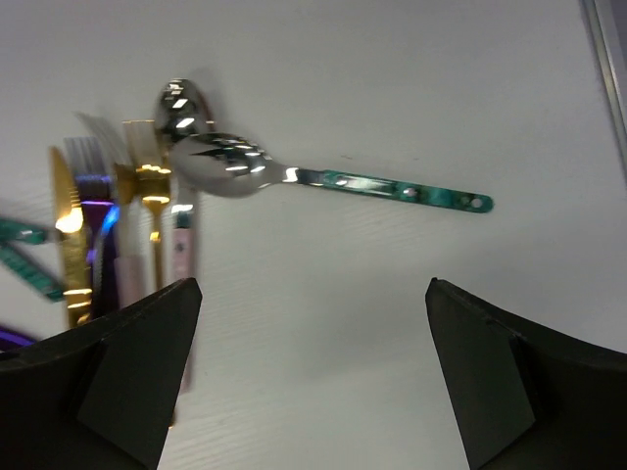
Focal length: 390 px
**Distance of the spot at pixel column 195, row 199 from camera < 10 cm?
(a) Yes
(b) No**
(b)

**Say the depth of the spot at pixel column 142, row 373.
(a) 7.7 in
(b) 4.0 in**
(b)

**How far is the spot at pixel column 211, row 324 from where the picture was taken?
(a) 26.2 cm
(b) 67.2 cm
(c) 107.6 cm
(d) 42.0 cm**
(a)

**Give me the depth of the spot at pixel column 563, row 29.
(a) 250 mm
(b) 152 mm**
(a)

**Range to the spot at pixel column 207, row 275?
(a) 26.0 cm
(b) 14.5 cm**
(a)

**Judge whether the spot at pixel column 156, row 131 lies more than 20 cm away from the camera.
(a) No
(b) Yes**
(b)

